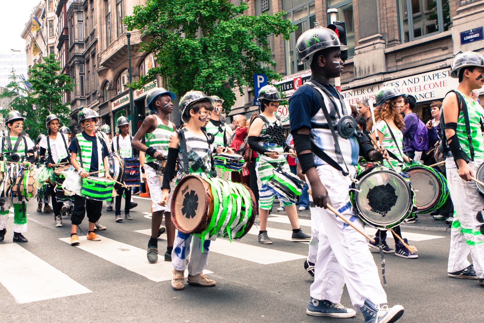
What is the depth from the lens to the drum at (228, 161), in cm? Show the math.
Opposite edges: (213, 159), (243, 162)
True size across the line of sight ≈ 30.0 cm
Size in pixels = √((243 − 213)² + (162 − 159)²) = 30 px
Focal length ≈ 460 px
Depth = focal length × true size / size in pixels = 460 × 30.0 / 30 = 460.0 cm
